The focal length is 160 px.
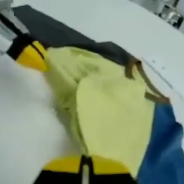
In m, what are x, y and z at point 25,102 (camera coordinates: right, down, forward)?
(-0.102, 0.017, 0.235)

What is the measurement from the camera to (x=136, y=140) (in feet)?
0.767

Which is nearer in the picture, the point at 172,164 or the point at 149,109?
the point at 172,164

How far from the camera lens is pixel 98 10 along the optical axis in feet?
2.182

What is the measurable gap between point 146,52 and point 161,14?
109.88 inches

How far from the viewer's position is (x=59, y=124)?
228mm

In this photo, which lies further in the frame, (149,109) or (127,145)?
(149,109)

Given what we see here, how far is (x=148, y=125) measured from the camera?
26.6 centimetres

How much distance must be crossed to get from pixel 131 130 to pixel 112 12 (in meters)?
0.642

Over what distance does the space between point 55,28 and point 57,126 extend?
0.308m

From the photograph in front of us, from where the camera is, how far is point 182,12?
1890 millimetres

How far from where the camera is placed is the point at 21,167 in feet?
0.554

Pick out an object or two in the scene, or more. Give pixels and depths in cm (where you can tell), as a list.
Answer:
- strip (159, 95): 33.9 cm
- blue sheet (169, 170): 21.4 cm
- garment (107, 108)

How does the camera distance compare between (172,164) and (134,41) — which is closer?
(172,164)

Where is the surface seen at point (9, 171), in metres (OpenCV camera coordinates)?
(-0.097, 0.097, 0.160)

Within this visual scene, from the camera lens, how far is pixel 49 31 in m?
0.410

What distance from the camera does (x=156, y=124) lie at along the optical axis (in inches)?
10.77

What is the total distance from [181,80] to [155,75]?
103mm
